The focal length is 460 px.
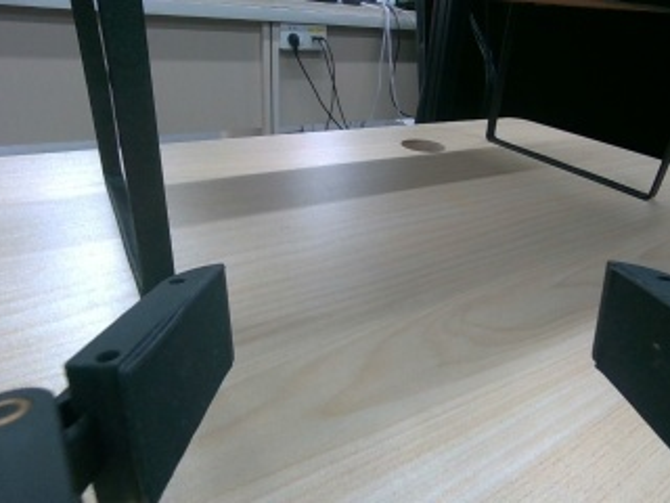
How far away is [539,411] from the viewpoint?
0.670 feet

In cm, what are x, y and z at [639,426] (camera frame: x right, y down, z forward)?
(14.1, 8.1, 19.7)

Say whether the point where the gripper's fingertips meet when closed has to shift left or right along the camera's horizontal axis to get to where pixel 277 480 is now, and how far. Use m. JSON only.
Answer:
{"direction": "left", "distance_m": 0.041}

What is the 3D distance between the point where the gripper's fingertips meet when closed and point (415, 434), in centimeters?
10.8

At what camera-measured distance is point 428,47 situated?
5.299 ft

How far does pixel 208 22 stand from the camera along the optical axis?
1.23m

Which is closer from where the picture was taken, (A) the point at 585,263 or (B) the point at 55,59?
(A) the point at 585,263

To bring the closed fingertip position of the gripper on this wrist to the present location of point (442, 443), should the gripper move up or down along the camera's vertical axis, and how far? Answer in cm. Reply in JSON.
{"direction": "down", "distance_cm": 7.4}

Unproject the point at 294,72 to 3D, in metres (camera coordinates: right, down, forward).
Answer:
(-0.122, -0.550, 1.414)

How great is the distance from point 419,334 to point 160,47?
1.21 metres

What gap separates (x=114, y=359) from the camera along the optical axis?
64mm

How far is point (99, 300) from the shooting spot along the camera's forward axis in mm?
268

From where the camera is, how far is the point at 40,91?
1.12m

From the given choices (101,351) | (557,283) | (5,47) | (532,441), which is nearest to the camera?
(101,351)

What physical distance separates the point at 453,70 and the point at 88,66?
1451 millimetres

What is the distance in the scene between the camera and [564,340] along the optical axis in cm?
25.2

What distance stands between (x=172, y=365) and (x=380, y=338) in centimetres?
18.5

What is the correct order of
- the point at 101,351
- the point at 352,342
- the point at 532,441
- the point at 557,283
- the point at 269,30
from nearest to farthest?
1. the point at 101,351
2. the point at 532,441
3. the point at 352,342
4. the point at 557,283
5. the point at 269,30

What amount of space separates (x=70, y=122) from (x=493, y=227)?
1.15 m

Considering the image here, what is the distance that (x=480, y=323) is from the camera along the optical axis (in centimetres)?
26.4

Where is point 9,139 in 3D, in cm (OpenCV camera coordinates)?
(-75.8, -26.3, 113.5)

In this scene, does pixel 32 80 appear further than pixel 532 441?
Yes

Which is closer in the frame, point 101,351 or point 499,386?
point 101,351

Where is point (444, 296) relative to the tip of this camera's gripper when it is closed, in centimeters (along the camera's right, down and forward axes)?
(5.1, 2.1, 17.6)

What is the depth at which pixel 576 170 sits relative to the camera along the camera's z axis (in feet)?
1.80

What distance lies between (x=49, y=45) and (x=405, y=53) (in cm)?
109.1

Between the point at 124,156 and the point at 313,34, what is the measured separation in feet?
4.54
